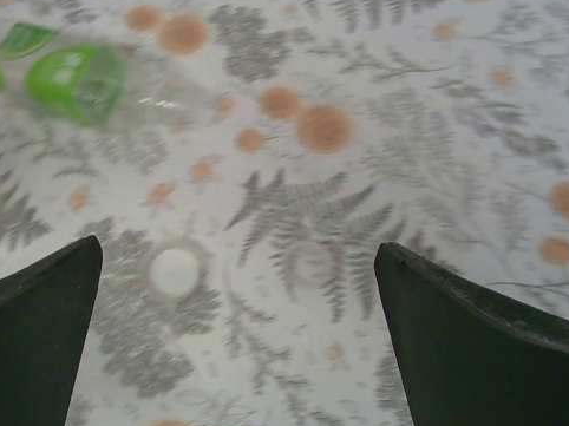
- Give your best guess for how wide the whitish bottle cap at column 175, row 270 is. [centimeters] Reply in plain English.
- The whitish bottle cap at column 175, row 270 measures 4.7 cm across.
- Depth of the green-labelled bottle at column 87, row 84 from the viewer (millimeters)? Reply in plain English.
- The camera is separated from the green-labelled bottle at column 87, row 84 by 324 mm.
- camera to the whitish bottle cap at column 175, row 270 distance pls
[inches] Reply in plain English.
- From the viewpoint of this photo, the whitish bottle cap at column 175, row 270 is 12.7 in away.
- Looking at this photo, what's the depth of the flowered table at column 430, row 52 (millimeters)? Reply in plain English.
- In camera coordinates, the flowered table at column 430, row 52 has a depth of 365 mm.
